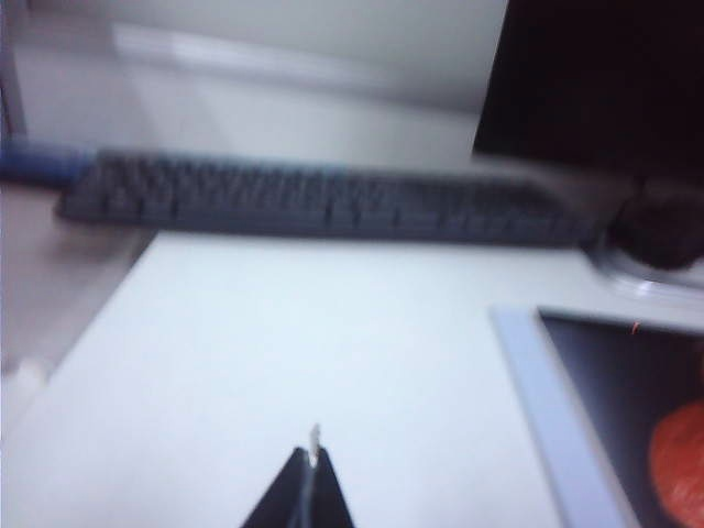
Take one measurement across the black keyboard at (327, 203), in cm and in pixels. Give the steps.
Real size: about 43.2 cm
Edges: (73, 185), (590, 222)
Apparent size = sqrt((590 - 73)^2 + (222 - 185)^2) = 518 px
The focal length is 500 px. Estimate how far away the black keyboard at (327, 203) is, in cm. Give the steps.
Distance = focal length * real size / apparent size = 500 * 43.2 / 518 = 41.7 cm
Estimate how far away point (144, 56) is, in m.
0.53
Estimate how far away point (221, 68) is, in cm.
53.9
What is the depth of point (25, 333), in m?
0.33
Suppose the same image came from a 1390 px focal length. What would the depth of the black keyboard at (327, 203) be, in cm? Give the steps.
Distance = focal length * real size / apparent size = 1390 * 43.2 / 518 = 115.9 cm
